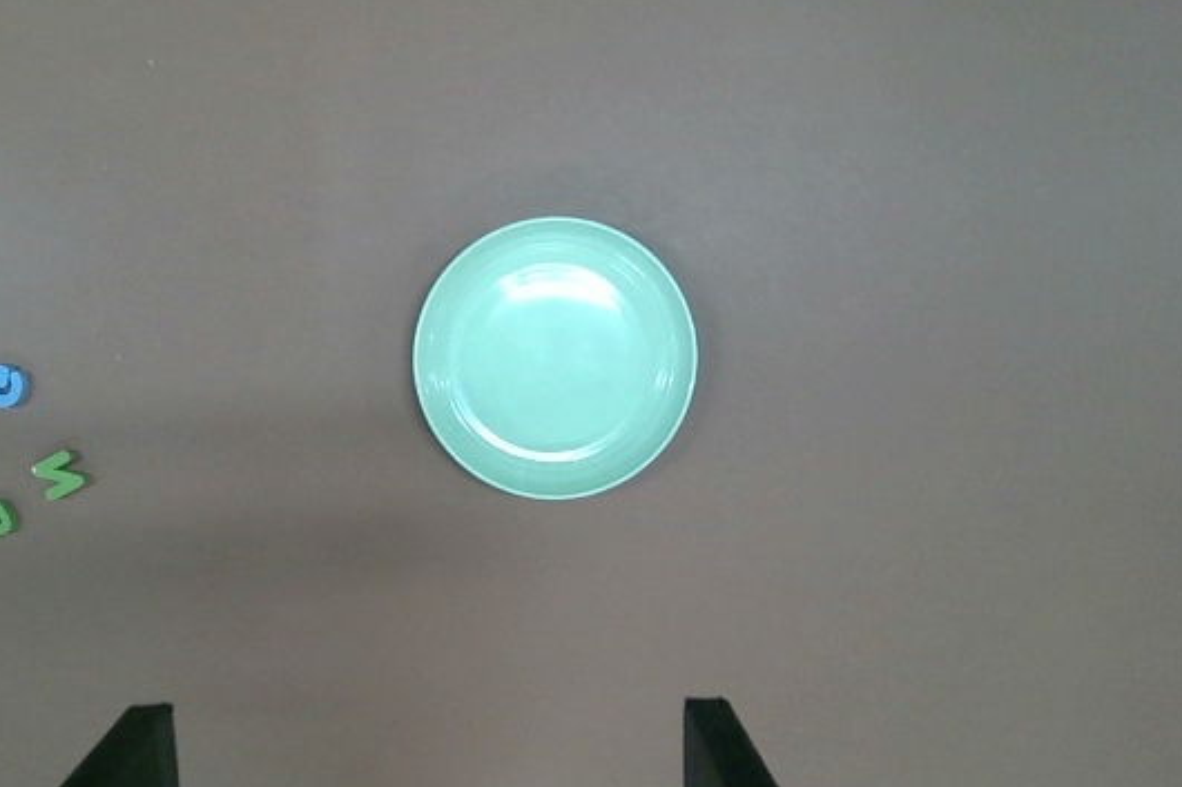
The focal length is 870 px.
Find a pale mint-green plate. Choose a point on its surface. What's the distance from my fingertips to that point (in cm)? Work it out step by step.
Where the fingertips would meet: at (430, 716), depth: about 16.4 cm
Pale mint-green plate: at (554, 348), depth: about 62.3 cm
Forward = object depth - fingertip depth = 62.3 - 16.4 = 45.9 cm
Right of the fingertips: about 5.9 cm
Down from the fingertips: about -9.8 cm
Distance = sqrt(forward^2 + right^2 + down^2) = sqrt(45.9^2 + 5.9^2 + (-9.8)^2) = 47.3 cm
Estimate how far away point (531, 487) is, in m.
0.62
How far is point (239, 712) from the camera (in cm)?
66.1
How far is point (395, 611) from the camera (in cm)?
65.0
